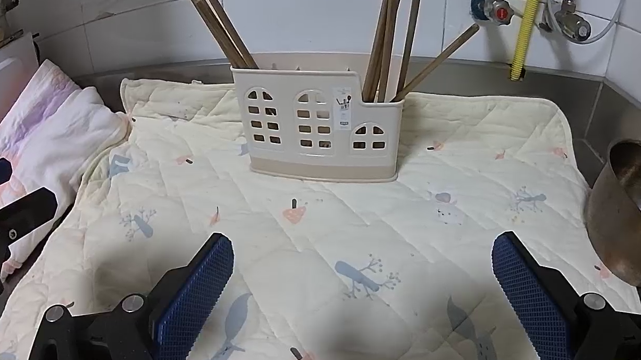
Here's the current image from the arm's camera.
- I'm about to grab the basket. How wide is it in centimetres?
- 18.8 cm
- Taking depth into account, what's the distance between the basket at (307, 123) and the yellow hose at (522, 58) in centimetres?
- 33.9 cm
